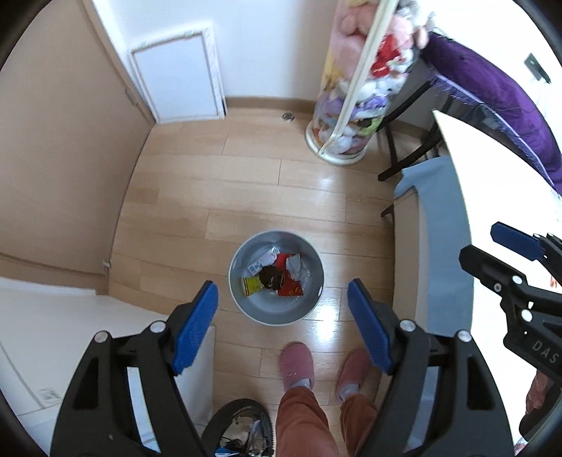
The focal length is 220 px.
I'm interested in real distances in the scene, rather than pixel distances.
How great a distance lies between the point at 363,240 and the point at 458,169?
495 millimetres

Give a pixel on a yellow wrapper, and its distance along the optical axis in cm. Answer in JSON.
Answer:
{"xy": [252, 286], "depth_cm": 68.6}

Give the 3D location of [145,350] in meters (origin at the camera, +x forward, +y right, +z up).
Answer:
(0.057, -0.049, -0.044)

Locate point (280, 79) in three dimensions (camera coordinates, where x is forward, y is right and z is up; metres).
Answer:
(0.760, -0.008, 0.630)

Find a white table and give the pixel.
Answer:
(492, 182)

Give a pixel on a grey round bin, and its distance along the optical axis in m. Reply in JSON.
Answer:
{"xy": [236, 261], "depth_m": 0.502}

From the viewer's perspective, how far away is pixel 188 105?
2.730 feet

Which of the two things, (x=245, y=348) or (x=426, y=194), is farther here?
(x=245, y=348)

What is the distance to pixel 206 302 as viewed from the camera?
0.098 m

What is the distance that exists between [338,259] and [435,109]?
0.854 meters

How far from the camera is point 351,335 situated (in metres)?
0.684

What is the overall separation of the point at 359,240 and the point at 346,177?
0.265 m

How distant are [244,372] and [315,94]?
1.167 m

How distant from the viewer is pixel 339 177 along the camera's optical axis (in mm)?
843

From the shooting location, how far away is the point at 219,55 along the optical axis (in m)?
0.624

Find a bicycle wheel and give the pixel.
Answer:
(239,418)

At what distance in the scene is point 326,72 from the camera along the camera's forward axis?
0.550 m

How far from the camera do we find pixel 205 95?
787 millimetres

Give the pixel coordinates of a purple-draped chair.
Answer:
(492, 91)

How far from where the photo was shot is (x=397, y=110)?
0.748 m

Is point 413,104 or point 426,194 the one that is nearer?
point 426,194

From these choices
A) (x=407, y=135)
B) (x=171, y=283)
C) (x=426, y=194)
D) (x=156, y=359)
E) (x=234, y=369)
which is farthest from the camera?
(x=407, y=135)

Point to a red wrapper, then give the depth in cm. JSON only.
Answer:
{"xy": [290, 287], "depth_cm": 67.4}
